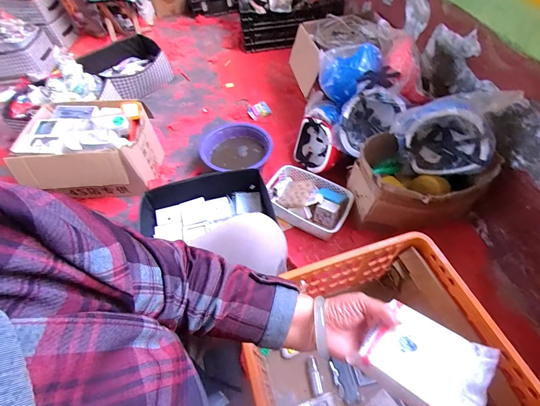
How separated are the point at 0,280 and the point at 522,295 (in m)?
1.113

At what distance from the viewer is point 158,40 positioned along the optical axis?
2082 mm

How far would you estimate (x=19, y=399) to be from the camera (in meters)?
0.132

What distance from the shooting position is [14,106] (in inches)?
53.33

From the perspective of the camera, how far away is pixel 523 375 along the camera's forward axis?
47.0 centimetres

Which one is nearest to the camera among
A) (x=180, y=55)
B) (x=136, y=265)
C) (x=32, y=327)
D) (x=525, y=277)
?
(x=32, y=327)

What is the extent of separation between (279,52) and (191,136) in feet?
2.960

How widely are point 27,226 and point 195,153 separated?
3.815ft

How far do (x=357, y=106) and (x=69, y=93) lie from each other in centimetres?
132.8

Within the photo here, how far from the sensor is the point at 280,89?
5.037ft

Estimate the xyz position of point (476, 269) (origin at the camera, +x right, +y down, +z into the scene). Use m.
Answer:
(0.705, 0.227, 0.922)

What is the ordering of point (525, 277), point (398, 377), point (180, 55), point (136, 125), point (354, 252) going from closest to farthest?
point (398, 377)
point (354, 252)
point (525, 277)
point (136, 125)
point (180, 55)

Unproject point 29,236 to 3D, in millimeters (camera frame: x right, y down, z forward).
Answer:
(-154, 21, 172)

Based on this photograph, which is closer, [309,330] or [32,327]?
[32,327]

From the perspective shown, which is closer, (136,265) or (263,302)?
(136,265)

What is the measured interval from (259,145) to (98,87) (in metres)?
0.939

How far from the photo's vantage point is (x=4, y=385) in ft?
0.430

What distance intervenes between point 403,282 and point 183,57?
206.3 cm

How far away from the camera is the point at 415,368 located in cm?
29.3

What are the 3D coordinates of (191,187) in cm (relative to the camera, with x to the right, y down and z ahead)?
(-27.3, -5.3, 93.8)

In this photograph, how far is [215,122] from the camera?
141.9 cm

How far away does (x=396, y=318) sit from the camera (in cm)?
32.3

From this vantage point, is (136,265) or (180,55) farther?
(180,55)
